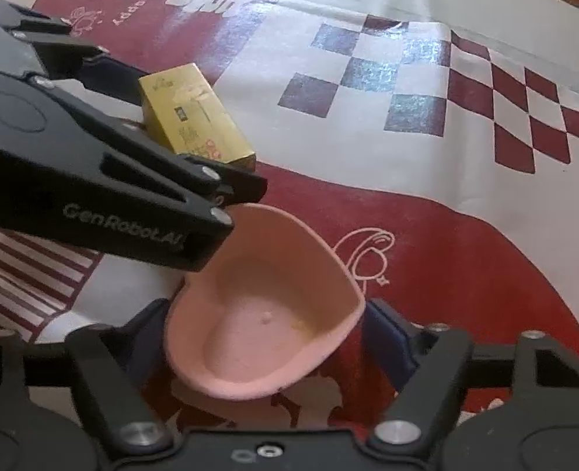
Operator: From where this photo was taken, how far away is the spot at (321, 62)? Tell me briefly.
Robot: About 10.2in from the camera.
Operator: Find the distance between the spot at (400, 190) and the camera. Tell me briefly.
Robot: About 8.0in from the camera.
Operator: I need to know which of the spot at (486, 136) and the spot at (239, 149) is farther from the camera. Answer in a sentence.
Robot: I think the spot at (486, 136).
Operator: Who is nearer to the camera, the spot at (150, 107) or the spot at (75, 144)? Answer in a sentence.
Robot: The spot at (75, 144) is in front.
Operator: I want to know how far the spot at (425, 109) is from the camera. Tell me briefly.
Robot: Maybe 9.1in.
Operator: Now find how far the spot at (75, 144) is from the spot at (239, 149). Answer in a sentence.
Robot: They're about 3.5in apart.
